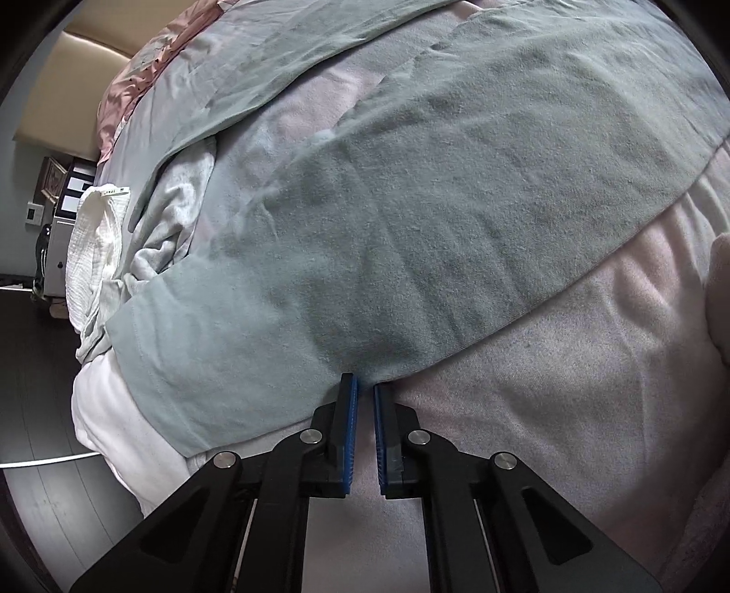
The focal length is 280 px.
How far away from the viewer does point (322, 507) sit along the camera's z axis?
115mm

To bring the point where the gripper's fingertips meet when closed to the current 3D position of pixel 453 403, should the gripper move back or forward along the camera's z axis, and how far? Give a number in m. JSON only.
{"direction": "back", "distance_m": 0.035}

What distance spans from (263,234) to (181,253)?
3.23 inches

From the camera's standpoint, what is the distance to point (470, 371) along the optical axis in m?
0.09

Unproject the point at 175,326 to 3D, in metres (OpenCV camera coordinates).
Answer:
(-0.100, 0.007, 0.125)

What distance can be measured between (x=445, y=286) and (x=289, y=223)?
0.07m

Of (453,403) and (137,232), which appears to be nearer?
(453,403)

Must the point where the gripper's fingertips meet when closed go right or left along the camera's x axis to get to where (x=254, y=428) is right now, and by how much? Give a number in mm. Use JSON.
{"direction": "left", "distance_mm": 54}

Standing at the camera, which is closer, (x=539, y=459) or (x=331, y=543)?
(x=539, y=459)

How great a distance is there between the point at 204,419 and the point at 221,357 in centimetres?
3.9

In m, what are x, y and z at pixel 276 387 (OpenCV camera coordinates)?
(-0.039, 0.033, 0.118)

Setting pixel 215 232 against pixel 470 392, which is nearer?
pixel 470 392

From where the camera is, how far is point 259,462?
6.8cm

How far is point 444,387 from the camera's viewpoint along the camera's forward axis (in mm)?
98

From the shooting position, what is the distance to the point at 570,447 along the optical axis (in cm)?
7.6

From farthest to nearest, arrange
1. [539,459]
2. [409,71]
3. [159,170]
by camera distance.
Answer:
[159,170] > [409,71] > [539,459]

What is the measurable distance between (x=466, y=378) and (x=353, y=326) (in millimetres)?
46

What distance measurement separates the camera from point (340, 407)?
0.09 metres

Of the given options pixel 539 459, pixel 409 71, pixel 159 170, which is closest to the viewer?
pixel 539 459

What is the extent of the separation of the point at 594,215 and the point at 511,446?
0.292 feet

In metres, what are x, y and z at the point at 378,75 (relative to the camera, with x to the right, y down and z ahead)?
(0.007, -0.129, 0.114)

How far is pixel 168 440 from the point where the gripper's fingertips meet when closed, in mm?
129

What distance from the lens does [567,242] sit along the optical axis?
0.255 feet

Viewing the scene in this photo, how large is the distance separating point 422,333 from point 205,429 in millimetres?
126

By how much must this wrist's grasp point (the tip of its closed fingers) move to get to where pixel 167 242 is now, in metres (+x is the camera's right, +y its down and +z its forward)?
(-0.132, -0.081, 0.021)

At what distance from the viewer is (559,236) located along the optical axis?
7.9 centimetres

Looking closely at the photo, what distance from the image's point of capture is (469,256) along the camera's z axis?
0.09 metres
